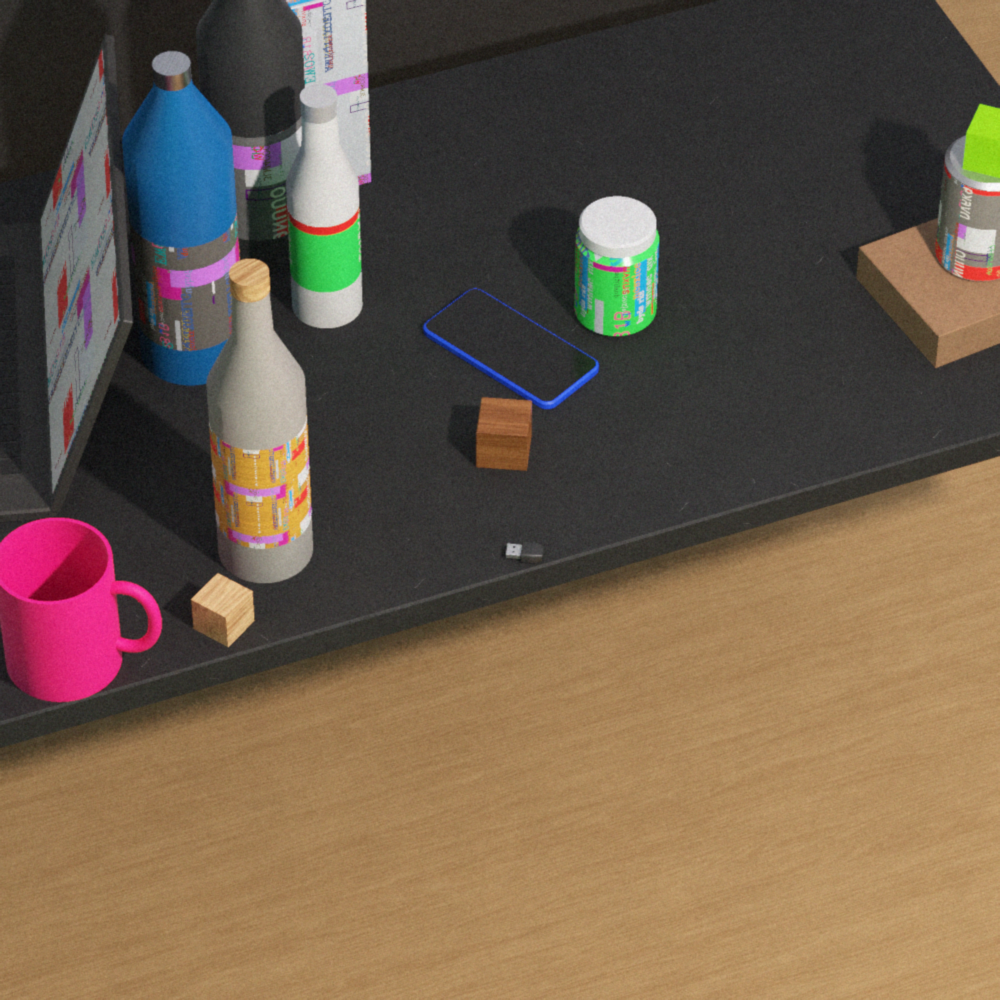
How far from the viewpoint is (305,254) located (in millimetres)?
3313

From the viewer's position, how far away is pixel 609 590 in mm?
4323

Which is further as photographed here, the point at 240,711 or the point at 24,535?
the point at 240,711

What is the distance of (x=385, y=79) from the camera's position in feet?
12.510

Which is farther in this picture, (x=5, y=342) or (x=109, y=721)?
(x=109, y=721)

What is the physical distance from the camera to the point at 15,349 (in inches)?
131.16

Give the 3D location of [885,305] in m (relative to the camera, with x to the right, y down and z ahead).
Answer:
(0.328, -0.166, 3.378)

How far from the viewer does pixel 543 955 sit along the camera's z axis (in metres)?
3.976

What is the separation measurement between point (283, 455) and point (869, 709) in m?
1.291

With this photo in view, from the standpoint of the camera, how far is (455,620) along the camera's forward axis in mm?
4292

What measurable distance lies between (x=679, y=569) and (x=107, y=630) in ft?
4.551

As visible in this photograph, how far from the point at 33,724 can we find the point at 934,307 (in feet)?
2.756

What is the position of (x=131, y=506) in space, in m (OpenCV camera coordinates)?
(-0.299, 0.005, 3.222)

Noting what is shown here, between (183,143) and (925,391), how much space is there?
25.91 inches

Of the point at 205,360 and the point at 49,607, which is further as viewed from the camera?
the point at 205,360

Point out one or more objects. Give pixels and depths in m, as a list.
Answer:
- block (504,434): 3.222 m
- jar (616,266): 3.297 m

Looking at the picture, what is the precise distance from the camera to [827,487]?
324.4 centimetres

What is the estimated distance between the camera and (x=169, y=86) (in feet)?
10.253
